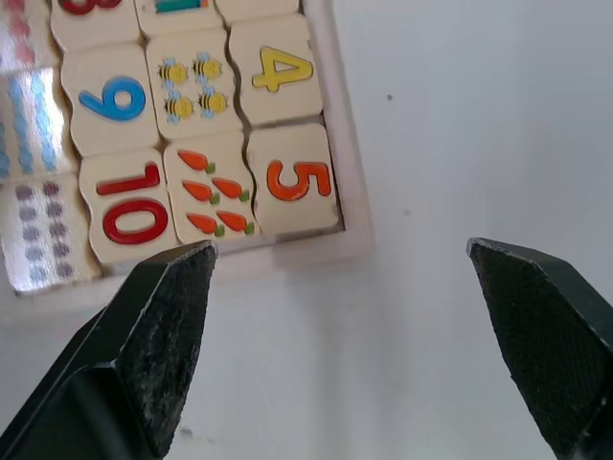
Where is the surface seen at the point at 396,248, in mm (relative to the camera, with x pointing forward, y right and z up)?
(133, 32, -7)

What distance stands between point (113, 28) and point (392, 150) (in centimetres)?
10.2

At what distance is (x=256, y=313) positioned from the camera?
0.13 metres

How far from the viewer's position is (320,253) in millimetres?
131

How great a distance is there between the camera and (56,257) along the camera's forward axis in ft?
0.40

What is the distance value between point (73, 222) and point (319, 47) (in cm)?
10.2

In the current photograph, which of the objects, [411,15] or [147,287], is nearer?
[147,287]

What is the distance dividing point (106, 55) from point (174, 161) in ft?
0.14

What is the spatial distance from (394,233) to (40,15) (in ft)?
0.46

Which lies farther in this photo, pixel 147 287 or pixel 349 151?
pixel 349 151

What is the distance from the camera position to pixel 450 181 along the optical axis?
0.13 m

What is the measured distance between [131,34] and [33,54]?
3.3 centimetres

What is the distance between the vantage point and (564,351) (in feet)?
0.22

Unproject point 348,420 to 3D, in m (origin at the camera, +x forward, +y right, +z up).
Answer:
(0.133, 0.015, -0.069)

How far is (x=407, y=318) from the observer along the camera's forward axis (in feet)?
0.44

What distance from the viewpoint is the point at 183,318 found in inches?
3.08

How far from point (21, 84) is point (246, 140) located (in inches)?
2.96

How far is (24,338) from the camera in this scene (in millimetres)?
126

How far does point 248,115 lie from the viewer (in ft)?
0.41

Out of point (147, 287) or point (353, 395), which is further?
point (353, 395)

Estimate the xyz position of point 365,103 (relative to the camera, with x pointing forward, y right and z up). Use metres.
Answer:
(0.131, 0.021, 0.044)
